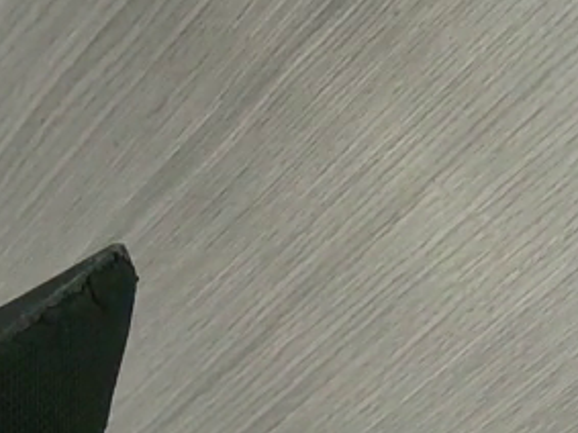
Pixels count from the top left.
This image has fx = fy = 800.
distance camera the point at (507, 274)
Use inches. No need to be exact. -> It's roughly 11 inches from the lens.
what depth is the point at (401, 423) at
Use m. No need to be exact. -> Depth: 0.32 metres.
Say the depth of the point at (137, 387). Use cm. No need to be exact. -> 34 centimetres from the camera.
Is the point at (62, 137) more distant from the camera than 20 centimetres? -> yes
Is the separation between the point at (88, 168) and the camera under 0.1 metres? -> no
